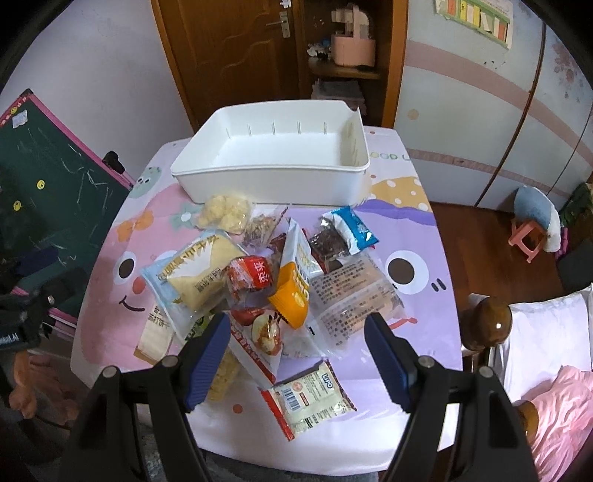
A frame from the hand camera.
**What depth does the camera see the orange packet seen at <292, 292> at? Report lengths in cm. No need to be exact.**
20

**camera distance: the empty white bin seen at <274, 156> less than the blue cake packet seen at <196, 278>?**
no

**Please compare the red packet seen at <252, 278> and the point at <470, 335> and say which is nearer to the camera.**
red packet seen at <252, 278>

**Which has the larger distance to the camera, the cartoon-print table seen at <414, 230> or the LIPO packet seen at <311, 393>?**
cartoon-print table

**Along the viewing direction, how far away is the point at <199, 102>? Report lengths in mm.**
1249

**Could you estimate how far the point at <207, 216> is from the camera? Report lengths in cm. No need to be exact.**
33

